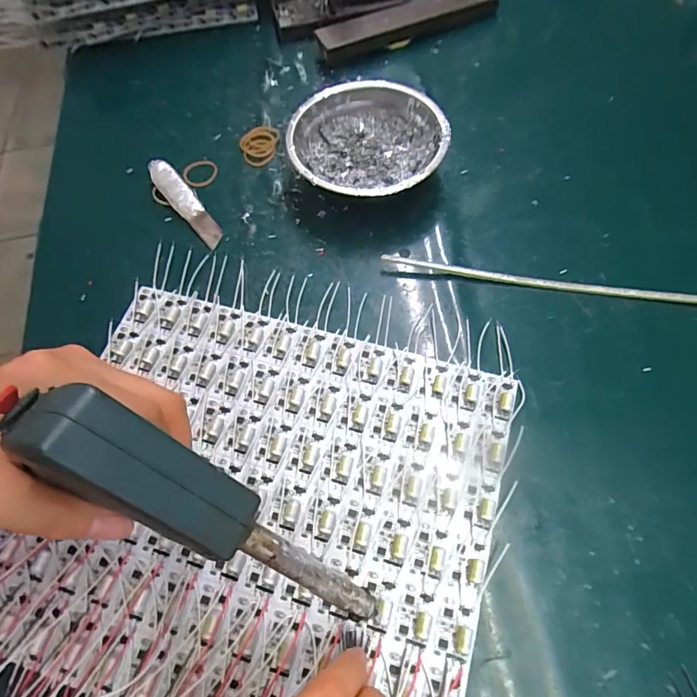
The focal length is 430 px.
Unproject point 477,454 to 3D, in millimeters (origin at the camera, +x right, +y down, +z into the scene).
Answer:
(83, 68, 274)

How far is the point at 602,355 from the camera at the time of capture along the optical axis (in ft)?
0.968

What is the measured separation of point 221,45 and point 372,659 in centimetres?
59.2

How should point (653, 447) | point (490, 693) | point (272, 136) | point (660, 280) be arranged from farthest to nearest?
point (272, 136) > point (660, 280) > point (653, 447) > point (490, 693)

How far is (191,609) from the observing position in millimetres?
245

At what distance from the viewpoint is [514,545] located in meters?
0.250

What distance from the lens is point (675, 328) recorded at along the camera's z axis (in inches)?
11.68

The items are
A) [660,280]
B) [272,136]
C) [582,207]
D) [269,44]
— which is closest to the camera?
[660,280]

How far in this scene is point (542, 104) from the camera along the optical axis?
40.0 cm

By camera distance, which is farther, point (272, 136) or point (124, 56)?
point (124, 56)

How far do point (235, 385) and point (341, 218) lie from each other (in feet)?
0.551

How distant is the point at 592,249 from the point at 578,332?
74mm

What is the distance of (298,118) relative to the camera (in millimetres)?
369

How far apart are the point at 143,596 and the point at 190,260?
23.9 centimetres

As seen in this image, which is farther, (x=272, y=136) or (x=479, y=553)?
(x=272, y=136)

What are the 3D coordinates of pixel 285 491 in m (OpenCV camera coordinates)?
(-0.040, 0.091, 0.272)

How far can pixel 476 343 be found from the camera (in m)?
0.305

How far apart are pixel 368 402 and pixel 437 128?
23.1cm

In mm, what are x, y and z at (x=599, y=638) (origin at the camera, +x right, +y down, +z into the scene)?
(137, 158, 229)

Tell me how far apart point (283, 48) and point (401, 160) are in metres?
0.218

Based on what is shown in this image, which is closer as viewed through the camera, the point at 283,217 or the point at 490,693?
the point at 490,693

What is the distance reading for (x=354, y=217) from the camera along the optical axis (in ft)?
1.202

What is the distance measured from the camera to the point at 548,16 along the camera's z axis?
1.456 ft
